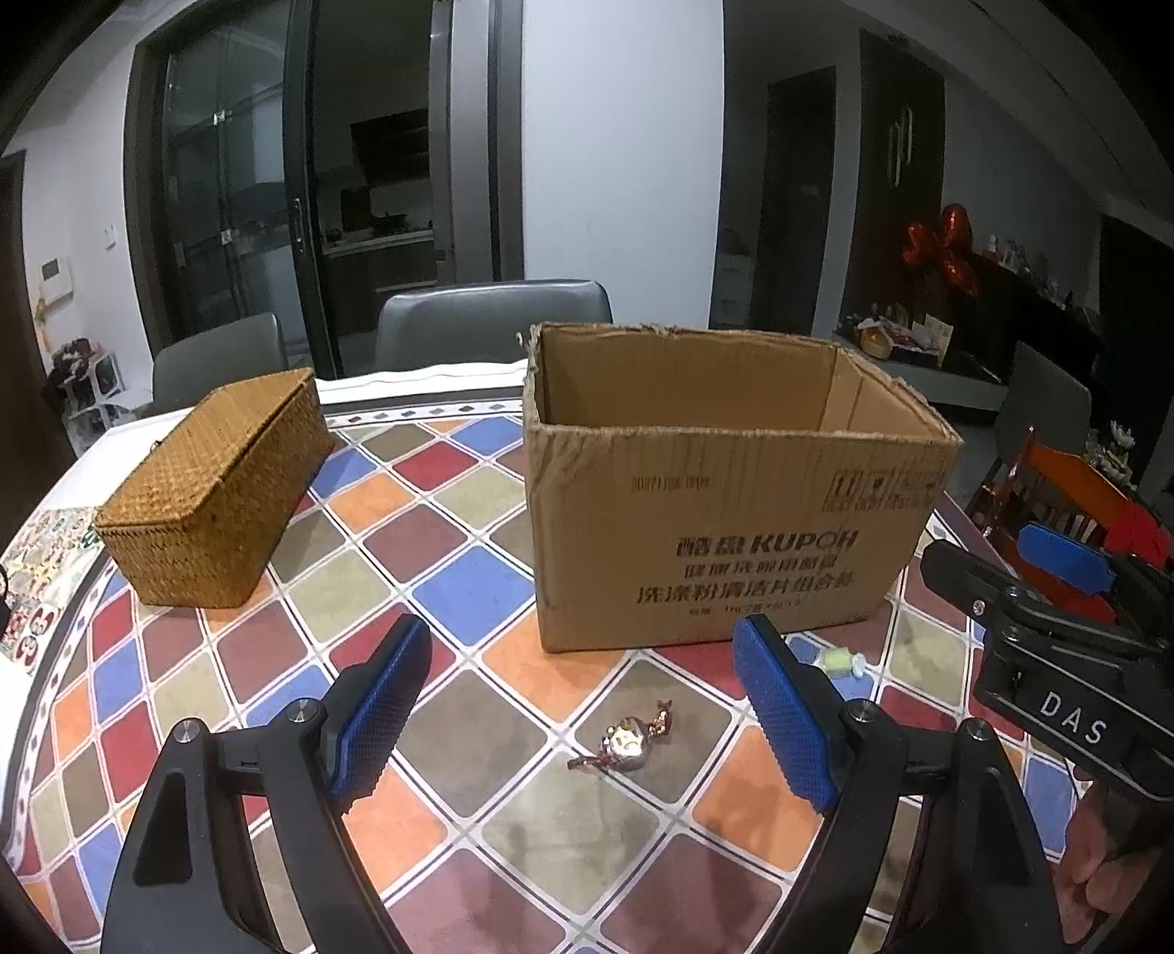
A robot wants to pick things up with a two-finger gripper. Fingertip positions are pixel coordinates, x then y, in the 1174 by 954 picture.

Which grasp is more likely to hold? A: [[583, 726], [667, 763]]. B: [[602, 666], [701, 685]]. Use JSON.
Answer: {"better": "A", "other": "misses"}

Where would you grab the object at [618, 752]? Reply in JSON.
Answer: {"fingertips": [[577, 732], [686, 759]]}

